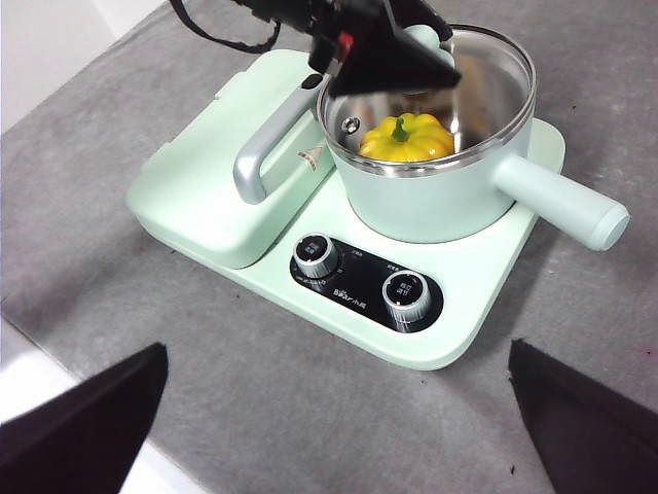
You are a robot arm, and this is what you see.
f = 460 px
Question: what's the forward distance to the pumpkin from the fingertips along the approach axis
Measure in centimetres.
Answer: Approx. 27.2 centimetres.

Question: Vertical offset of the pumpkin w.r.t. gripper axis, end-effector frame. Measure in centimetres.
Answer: Up: 1.7 centimetres.

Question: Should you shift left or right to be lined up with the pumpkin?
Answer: Right.

